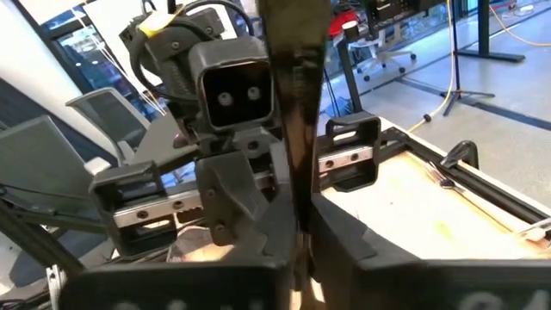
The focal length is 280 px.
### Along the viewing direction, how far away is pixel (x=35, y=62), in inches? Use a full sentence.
In camera coordinates, pixel (x=35, y=62) has a depth of 107.2 inches.

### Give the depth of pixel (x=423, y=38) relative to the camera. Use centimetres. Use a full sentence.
Measured from the camera, pixel (x=423, y=38) is 358.3 centimetres away.

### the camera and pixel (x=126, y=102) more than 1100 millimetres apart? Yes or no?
yes

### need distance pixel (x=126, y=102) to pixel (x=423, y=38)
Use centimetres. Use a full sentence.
A straight line from pixel (x=126, y=102) to pixel (x=423, y=38) would be 354.9 centimetres long.

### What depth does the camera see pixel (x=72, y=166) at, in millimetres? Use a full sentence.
The estimated depth of pixel (x=72, y=166) from the camera is 1595 millimetres.

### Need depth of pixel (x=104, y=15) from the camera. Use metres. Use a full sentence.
Pixel (x=104, y=15) has a depth from the camera of 2.582 metres.

